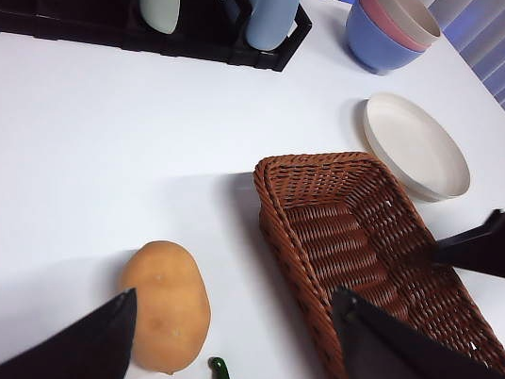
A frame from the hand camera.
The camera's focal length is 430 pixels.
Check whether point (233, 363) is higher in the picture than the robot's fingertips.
No.
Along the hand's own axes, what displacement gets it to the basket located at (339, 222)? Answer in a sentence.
Move 117 mm right, 103 mm down and 332 mm forward.
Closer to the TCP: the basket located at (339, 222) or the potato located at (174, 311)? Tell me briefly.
The nearer one: the potato.
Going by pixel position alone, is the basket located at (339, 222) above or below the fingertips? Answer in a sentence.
The basket located at (339, 222) appears above the fingertips in the picture.
